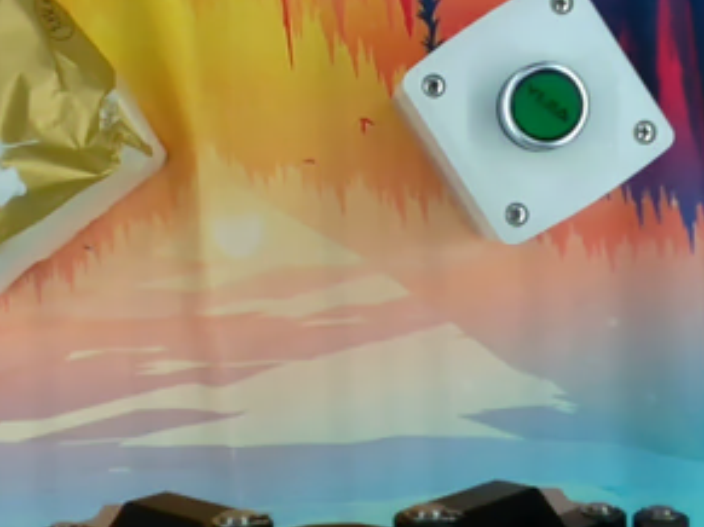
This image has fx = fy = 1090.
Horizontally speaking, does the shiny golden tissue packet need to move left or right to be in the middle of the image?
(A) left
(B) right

(B) right

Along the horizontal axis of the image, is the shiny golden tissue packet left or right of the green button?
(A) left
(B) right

(A) left

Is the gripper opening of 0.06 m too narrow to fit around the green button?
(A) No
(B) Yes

(A) No

